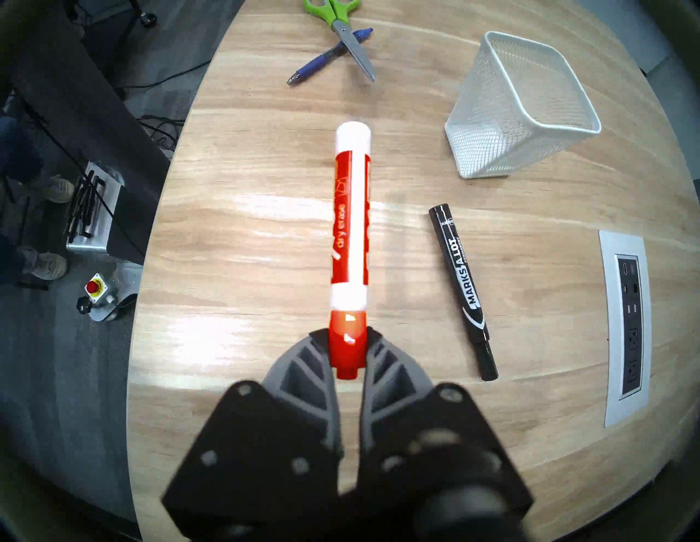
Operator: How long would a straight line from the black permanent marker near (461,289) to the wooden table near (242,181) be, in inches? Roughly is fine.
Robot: 9
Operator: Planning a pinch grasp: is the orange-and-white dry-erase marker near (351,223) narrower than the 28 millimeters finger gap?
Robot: yes
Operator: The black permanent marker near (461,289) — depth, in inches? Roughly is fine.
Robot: 9
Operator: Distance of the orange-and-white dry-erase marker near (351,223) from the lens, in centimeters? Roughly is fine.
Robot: 11
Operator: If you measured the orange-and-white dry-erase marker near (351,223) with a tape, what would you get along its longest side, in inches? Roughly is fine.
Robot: 5
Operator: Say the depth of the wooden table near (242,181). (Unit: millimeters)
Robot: 240
